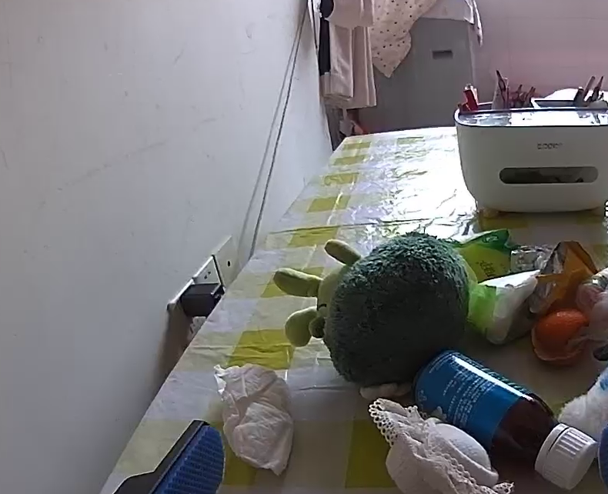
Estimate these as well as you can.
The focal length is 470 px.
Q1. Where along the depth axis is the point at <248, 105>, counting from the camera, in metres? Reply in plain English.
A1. The camera is separated from the point at <248, 105> by 1.079 metres.

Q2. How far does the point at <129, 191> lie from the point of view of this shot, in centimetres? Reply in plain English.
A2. From the lens, the point at <129, 191> is about 67.2 centimetres away.

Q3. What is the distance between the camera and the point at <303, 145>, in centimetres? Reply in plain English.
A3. In camera coordinates, the point at <303, 145> has a depth of 143.8 centimetres.

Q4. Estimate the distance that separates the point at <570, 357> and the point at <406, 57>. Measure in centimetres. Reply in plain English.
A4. A string stretched from the point at <570, 357> to the point at <406, 57> would measure 193.5 centimetres.

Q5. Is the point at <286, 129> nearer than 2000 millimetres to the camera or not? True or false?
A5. true

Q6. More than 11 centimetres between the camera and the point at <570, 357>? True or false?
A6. true

